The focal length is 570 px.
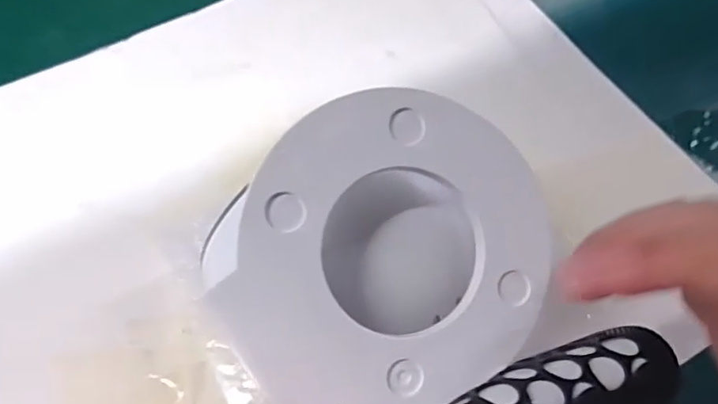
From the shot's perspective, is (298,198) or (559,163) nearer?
(298,198)

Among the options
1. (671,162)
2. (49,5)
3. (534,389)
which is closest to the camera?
(534,389)

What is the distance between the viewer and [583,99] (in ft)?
1.18

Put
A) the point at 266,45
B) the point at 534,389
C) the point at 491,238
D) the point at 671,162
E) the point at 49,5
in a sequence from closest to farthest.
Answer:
the point at 534,389 < the point at 491,238 < the point at 671,162 < the point at 266,45 < the point at 49,5

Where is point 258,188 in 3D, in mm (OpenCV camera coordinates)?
(-27, -3, 155)

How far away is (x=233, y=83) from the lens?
37.0 centimetres

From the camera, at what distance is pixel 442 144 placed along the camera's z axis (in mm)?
169

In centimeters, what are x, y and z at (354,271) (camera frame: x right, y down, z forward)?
(-0.1, 2.2, 17.6)

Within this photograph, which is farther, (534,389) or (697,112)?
(697,112)

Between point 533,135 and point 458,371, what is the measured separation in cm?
23.1

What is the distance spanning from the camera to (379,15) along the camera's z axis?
0.40 metres

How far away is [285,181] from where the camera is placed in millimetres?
157

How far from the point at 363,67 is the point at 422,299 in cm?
22.6

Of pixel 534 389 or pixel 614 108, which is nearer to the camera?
pixel 534 389

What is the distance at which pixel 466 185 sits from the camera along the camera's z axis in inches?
6.69

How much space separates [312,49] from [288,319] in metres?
0.26

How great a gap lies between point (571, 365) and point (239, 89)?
0.911 feet

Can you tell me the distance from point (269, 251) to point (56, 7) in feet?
2.43

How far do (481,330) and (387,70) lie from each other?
24.3 centimetres

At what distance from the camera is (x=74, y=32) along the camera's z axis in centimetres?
77.7

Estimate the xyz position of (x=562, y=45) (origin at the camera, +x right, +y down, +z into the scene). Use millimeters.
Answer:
(133, -100, 377)

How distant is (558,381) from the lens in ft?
0.48

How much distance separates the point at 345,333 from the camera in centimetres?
15.9
